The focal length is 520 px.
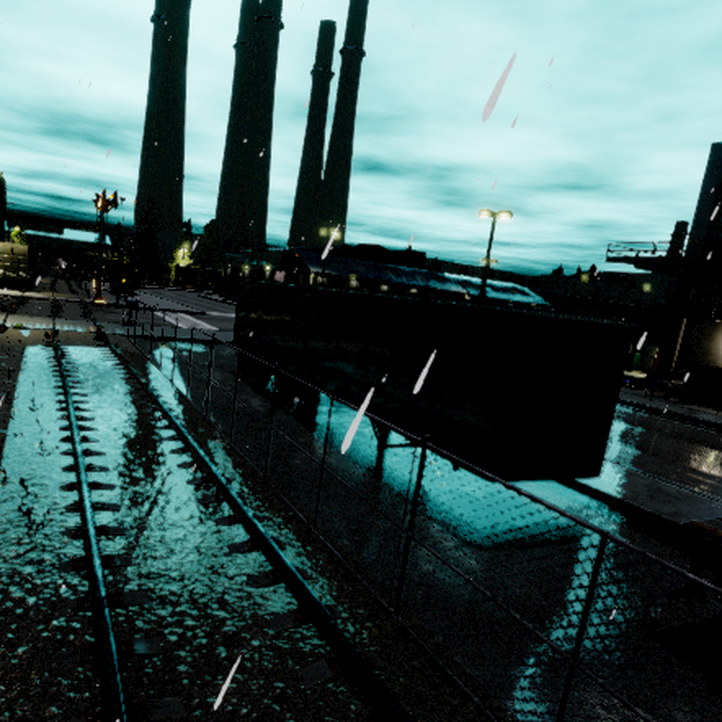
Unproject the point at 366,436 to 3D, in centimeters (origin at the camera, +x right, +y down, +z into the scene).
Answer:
(8, 216, 1479)

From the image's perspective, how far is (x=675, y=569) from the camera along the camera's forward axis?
11.5ft

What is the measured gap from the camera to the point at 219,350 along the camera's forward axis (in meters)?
27.9

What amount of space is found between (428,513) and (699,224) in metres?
33.9

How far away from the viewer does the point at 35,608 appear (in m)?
4.77

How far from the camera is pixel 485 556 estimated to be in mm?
8654

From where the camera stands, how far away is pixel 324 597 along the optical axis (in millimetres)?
5849

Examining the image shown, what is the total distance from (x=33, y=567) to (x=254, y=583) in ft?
8.27

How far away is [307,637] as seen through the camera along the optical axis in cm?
511

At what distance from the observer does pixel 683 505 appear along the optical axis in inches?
453

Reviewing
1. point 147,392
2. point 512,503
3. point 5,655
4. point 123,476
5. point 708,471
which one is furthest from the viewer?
point 708,471

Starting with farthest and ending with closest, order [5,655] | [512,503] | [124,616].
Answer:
[512,503], [124,616], [5,655]

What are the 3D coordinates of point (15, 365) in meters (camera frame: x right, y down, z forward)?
(-11.01, 0.12, 15.38)

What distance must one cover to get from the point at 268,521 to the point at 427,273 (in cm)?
7101

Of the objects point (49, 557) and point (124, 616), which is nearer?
point (124, 616)

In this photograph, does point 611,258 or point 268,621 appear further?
point 611,258

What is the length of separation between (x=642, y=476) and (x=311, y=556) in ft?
32.2

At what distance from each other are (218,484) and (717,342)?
35218 mm

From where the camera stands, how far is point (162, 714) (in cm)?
382

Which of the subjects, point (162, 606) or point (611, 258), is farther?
point (611, 258)

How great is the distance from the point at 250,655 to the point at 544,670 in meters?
3.25

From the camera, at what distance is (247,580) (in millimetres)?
5901

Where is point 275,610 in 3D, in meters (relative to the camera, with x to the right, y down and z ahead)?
(-0.94, 2.69, 5.44)
